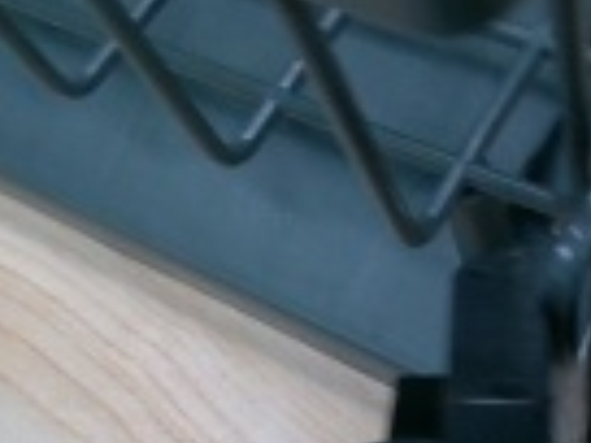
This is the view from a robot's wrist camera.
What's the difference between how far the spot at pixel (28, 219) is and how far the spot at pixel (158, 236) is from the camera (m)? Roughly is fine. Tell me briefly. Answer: By about 0.03 metres.
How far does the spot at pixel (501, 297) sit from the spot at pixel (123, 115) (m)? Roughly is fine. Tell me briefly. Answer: Roughly 0.10 metres in a straight line.
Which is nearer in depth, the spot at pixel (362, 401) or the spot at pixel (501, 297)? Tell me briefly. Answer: The spot at pixel (501, 297), I think.
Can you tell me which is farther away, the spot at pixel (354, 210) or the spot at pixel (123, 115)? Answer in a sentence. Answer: The spot at pixel (123, 115) is more distant.
